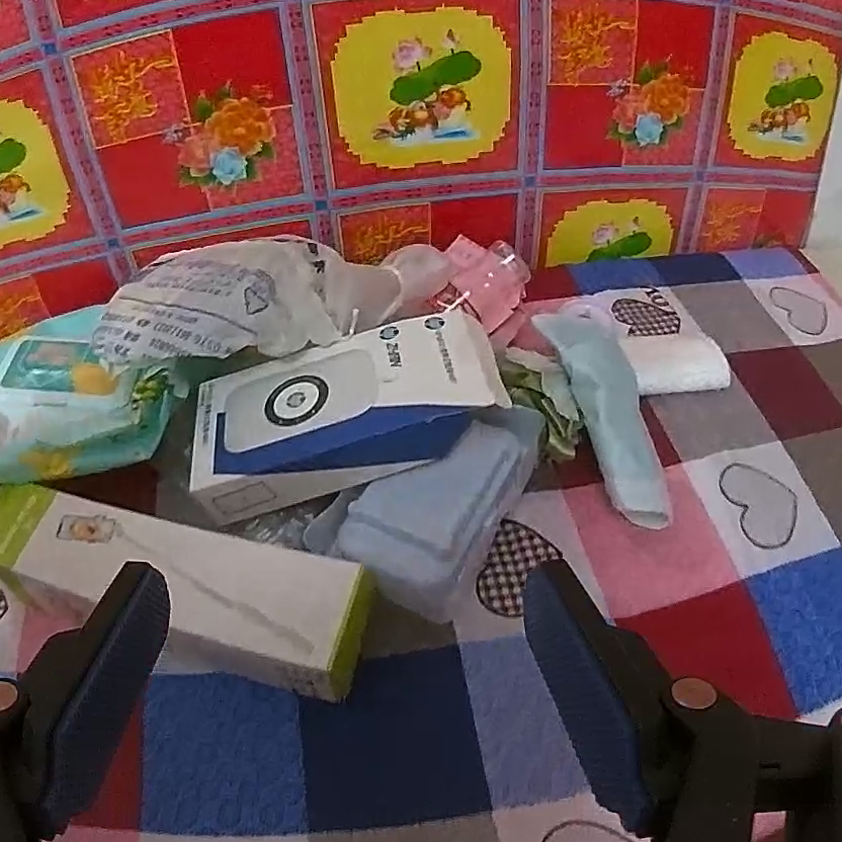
Operator: If you had to point to where the teal cloth strip isn't, would you point right or left of centre?
A: right
B: left
Robot: B: left
Operator: If the folded white tissue were pushed sideways toward the image's nearest edge, would it go right or left?
A: left
B: right
Robot: B: right
Operator: After a pan to centre the folded white tissue that goes twice as far as needed, on which side of centre does the folded white tissue end up, right or left?
A: right
B: left
Robot: B: left
Operator: In a horizontally flipped copy of this photo, which side would the teal cloth strip be on compared with the pink wrapper, left or right?
A: right
B: left
Robot: B: left
